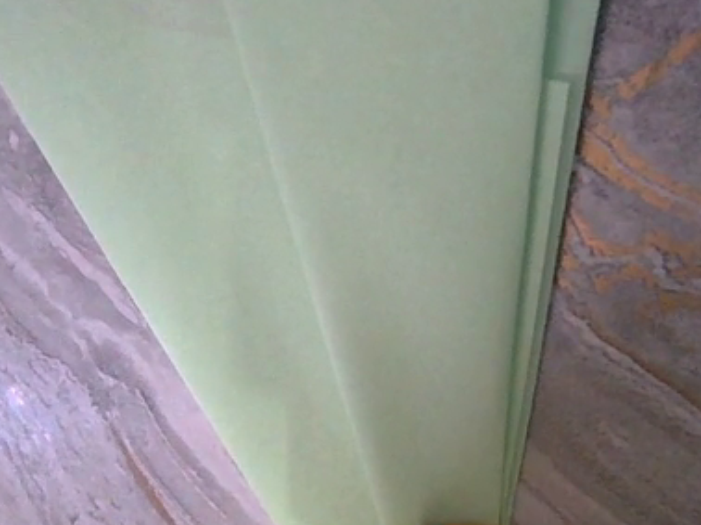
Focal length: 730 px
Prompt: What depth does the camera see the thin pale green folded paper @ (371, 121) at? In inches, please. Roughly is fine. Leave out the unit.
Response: 3

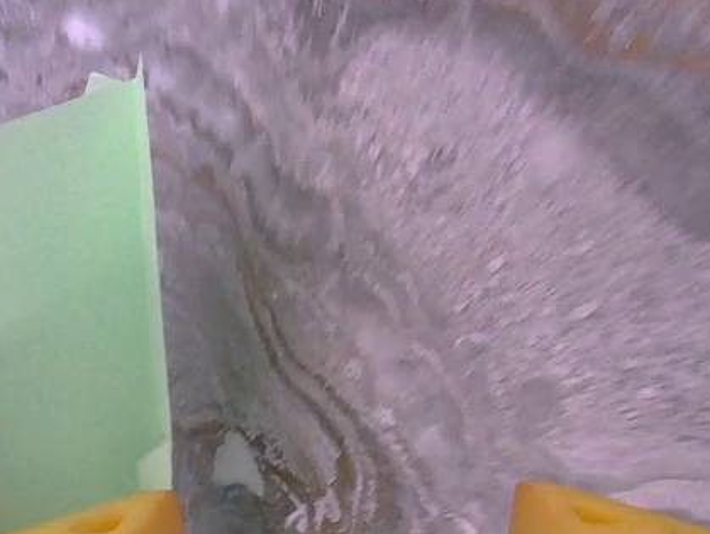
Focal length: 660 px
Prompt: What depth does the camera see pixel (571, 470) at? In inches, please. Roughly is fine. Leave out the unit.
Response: 6

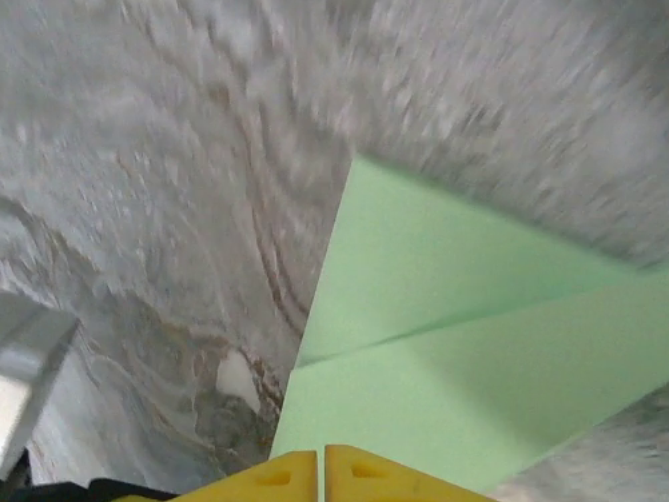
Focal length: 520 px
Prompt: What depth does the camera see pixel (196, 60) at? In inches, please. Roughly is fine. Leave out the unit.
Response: 7

